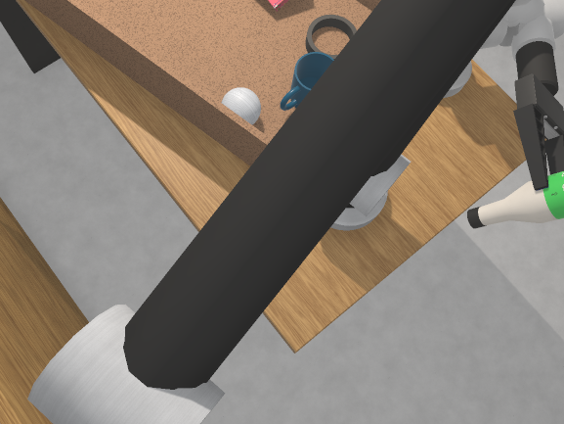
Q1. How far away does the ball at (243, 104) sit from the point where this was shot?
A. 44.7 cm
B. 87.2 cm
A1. B

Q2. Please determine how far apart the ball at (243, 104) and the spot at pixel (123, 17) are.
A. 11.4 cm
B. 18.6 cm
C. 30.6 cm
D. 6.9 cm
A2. C

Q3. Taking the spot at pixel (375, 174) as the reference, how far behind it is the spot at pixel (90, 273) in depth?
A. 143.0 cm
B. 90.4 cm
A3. B

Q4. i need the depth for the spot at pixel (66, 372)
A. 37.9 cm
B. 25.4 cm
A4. A

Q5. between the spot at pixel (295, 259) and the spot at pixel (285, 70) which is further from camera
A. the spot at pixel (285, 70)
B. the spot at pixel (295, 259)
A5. A

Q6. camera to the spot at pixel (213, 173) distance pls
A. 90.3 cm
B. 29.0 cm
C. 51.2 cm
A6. A

